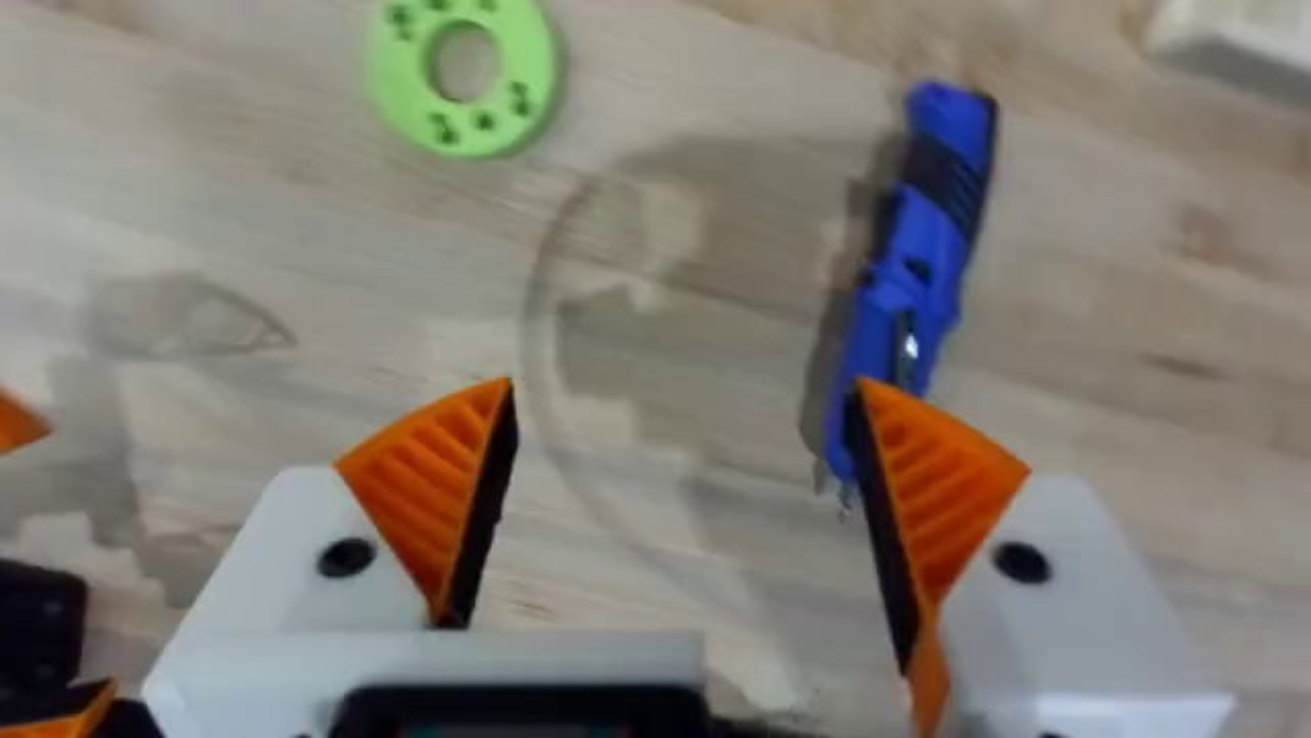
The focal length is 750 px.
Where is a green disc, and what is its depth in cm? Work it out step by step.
Location: (484, 126)
Edges: (369, 78), (558, 78)
Size in the image = 558 - 369 = 189 px
True size ≈ 8.8 cm
Distance from the camera = focal length × true size / size in the image = 750 × 8.8 / 189 = 34.9 cm
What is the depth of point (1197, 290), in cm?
40.4
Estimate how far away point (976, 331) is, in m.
0.41
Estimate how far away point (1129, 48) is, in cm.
37.9
